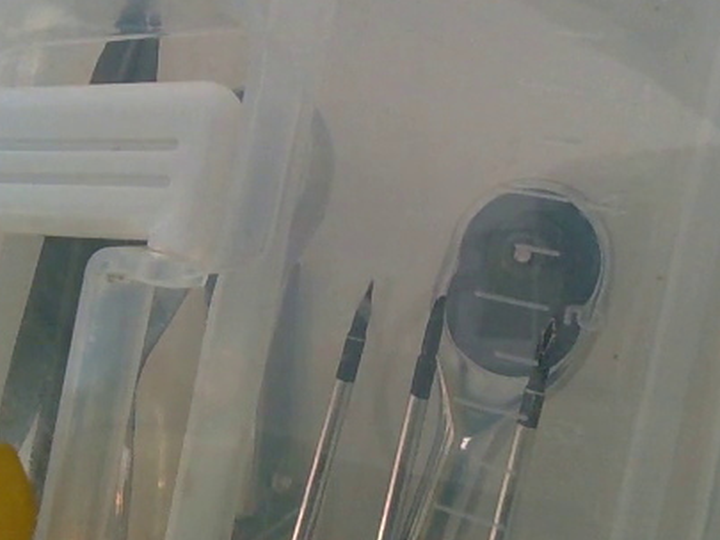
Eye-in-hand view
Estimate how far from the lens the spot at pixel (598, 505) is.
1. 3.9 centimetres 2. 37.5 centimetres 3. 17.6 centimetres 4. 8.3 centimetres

3

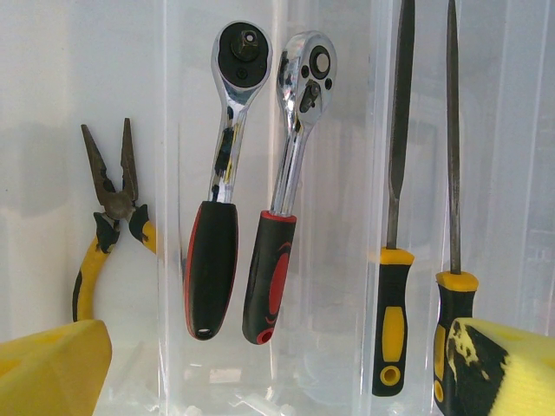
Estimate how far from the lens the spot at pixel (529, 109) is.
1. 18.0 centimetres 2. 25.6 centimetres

2

